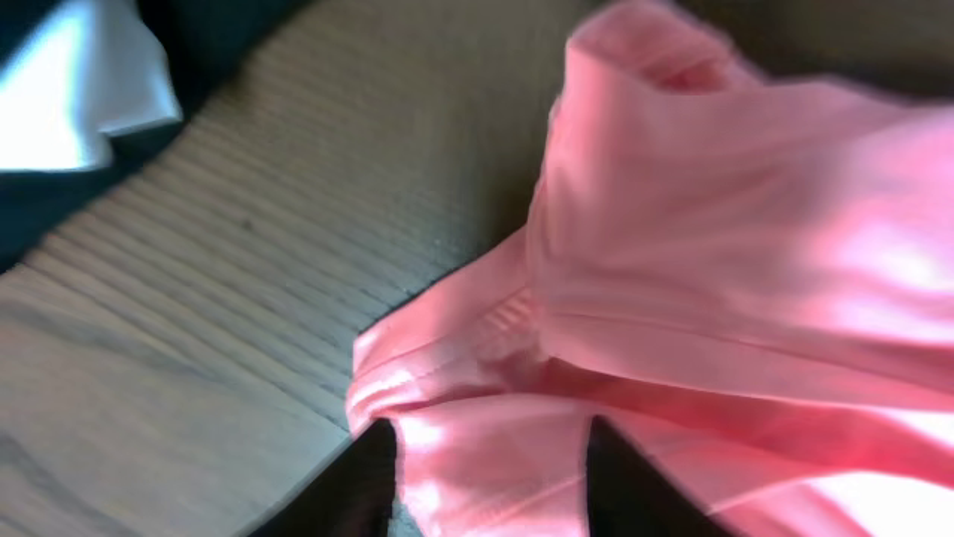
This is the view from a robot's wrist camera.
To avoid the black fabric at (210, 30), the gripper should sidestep right.
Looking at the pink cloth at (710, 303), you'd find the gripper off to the left in this shot.
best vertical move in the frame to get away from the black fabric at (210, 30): down
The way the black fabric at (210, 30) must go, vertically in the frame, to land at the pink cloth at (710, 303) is down.
